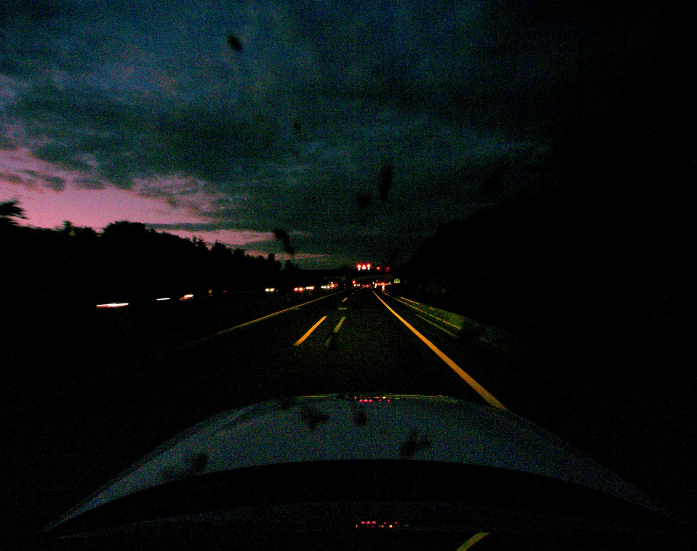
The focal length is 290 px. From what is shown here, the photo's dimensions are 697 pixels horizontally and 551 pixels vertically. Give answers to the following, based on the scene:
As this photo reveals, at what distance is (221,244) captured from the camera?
78591 mm

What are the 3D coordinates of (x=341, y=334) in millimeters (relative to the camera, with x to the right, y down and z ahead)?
(-203, 1766, 8830)

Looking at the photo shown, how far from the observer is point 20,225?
121ft

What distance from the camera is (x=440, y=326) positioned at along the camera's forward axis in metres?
9.88

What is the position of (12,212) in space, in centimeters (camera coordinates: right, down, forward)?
(-4010, -737, 3632)

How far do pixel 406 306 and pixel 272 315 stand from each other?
8403 mm

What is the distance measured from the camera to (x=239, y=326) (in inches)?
432

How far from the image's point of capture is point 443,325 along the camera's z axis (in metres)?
10.0

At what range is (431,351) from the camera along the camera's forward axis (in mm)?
6398

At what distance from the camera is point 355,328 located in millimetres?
9957

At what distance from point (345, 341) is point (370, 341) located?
67 centimetres

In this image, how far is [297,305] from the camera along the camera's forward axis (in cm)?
2183

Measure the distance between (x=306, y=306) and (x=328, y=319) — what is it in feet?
24.1

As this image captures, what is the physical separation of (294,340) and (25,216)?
5027 centimetres

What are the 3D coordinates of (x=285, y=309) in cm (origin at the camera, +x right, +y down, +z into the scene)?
(-390, 210, 1844)

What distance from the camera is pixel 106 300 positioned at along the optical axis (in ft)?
124
